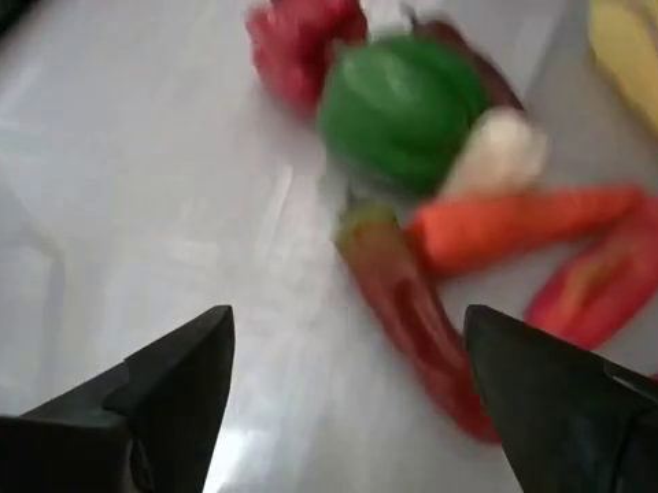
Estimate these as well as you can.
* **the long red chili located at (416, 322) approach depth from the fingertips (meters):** 0.081
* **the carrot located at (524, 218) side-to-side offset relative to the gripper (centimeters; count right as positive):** +9.9
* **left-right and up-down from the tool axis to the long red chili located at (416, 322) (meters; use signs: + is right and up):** +0.038, -0.043
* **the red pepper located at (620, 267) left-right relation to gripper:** right
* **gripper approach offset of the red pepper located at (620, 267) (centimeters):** 9.7
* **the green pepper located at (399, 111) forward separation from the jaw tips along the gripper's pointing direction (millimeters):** 130
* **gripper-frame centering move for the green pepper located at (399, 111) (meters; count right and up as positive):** +0.034, +0.045
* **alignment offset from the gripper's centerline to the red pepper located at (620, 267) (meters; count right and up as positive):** +0.137, -0.023
